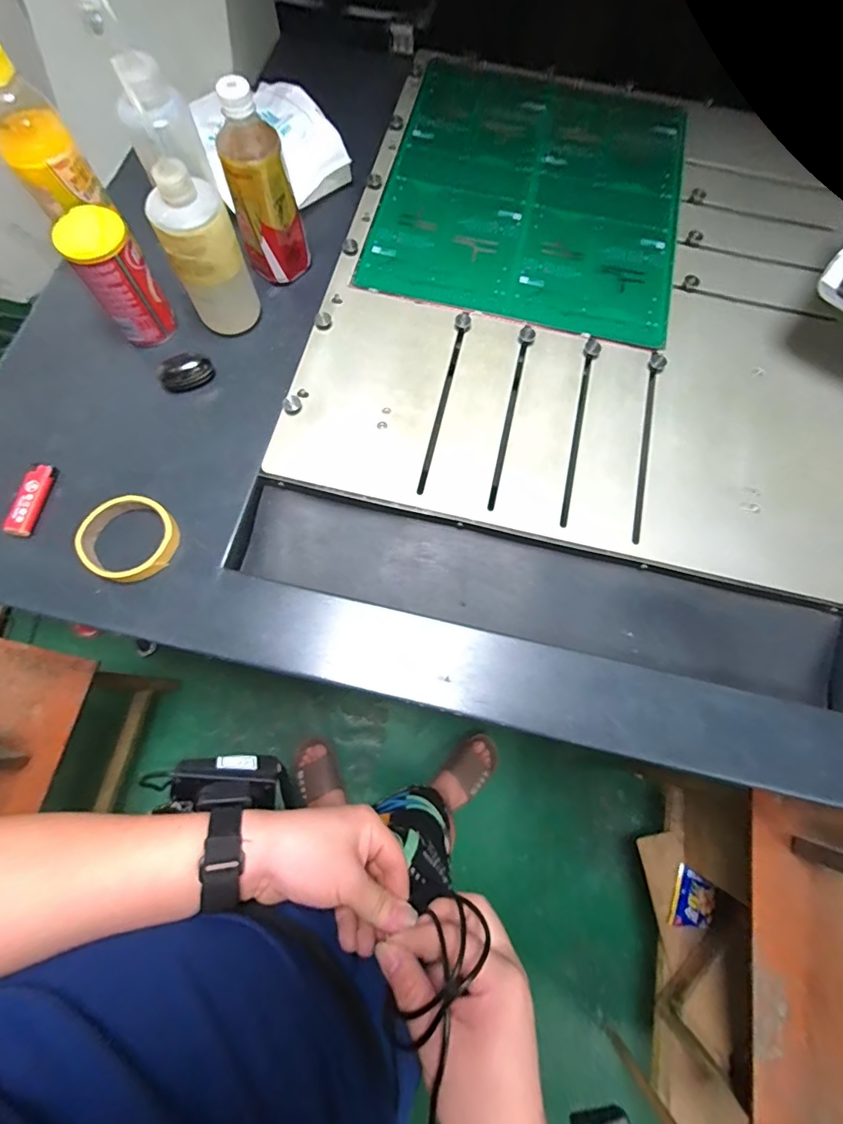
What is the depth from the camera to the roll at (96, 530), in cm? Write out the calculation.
Edges: (73, 540), (180, 539)
Real size across the view ≈ 11.0 cm
Size in the image = √((180 - 73)² + (540 - 539)²) = 107 px
Focal length ≈ 470 px
Depth = focal length × real size / size in the image = 470 × 11.0 / 107 = 48.3 cm
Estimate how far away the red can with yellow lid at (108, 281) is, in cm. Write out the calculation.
Edges: (68, 211), (170, 337)
Real size across the view ≈ 17.6 cm
Size in the image = √((170 - 68)² + (337 - 211)²) = 162 px
Depth = focal length × real size / size in the image = 470 × 17.6 / 162 = 51.1 cm
